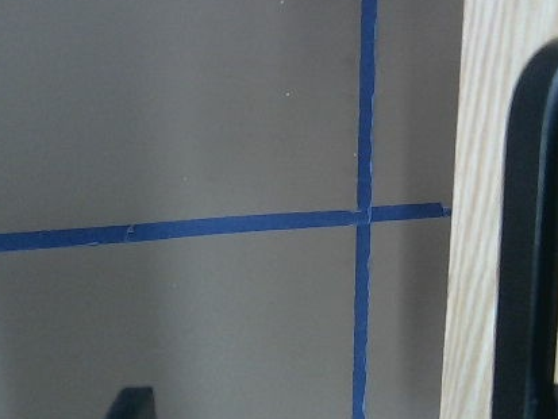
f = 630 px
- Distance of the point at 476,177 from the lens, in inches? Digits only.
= 8.3
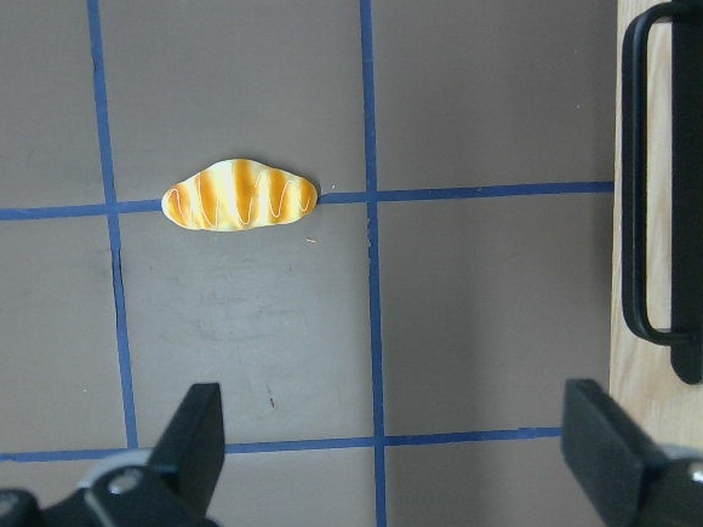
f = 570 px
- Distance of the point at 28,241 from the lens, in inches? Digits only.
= 20.5
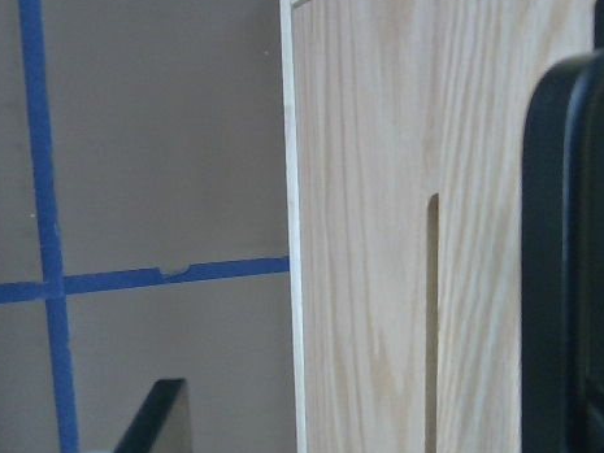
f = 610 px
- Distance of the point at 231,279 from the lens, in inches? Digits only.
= 14.0
